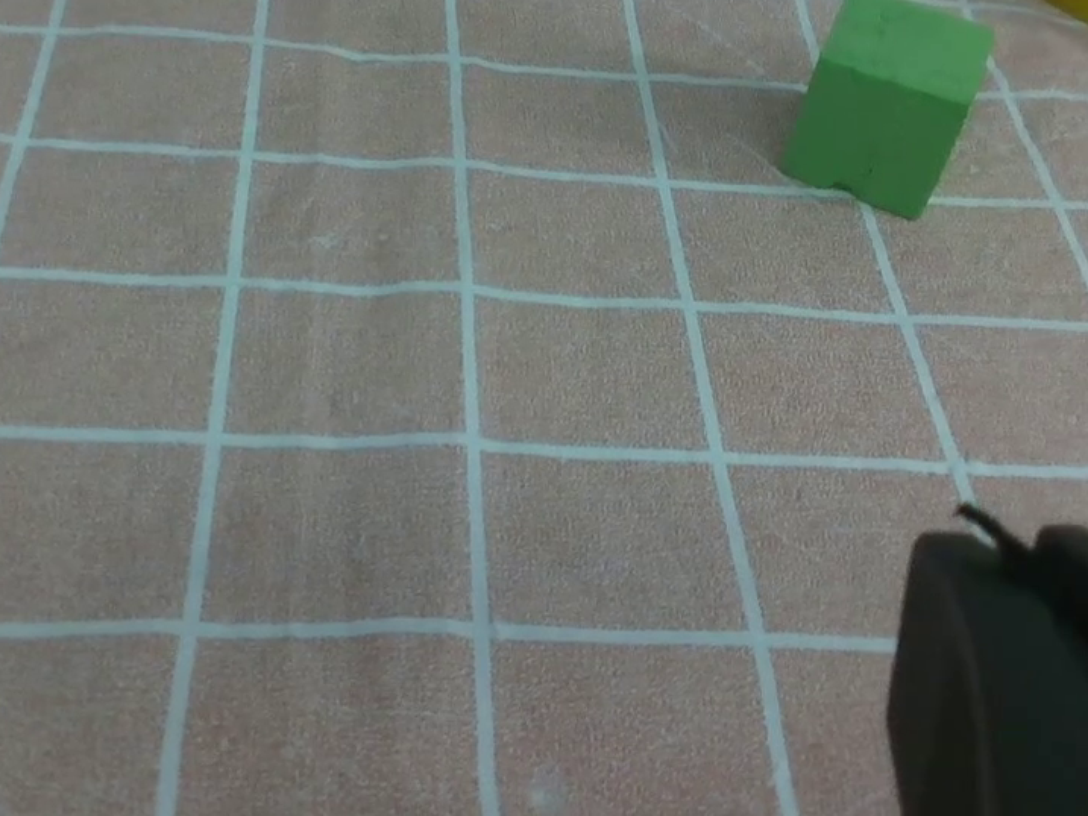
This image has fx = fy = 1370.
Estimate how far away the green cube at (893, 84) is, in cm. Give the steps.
Physical size: about 4.7 cm
Endpoints: (849, 193), (926, 5)
Apparent size = sqrt((926 - 849)^2 + (193 - 5)^2) = 203 px
Distance = focal length * physical size / apparent size = 1370 * 4.7 / 203 = 31.7 cm
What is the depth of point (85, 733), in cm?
20.9
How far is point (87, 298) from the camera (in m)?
0.271
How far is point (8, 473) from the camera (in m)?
0.240
